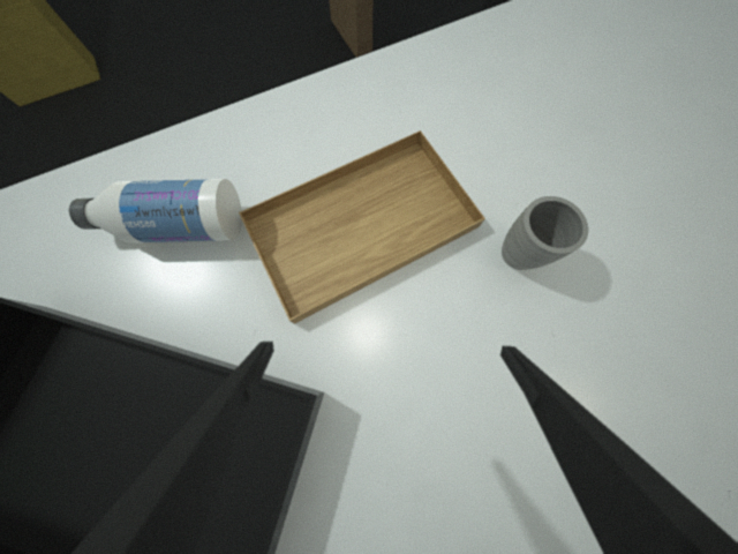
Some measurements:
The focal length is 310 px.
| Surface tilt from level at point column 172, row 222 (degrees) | 49 |
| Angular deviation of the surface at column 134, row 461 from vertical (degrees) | 90 |
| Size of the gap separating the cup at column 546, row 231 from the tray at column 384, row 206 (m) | 0.025 |
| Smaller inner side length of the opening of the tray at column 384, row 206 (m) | 0.123 |
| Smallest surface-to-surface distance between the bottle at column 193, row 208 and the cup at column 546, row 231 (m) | 0.266 |
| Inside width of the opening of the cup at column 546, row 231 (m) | 0.044 |
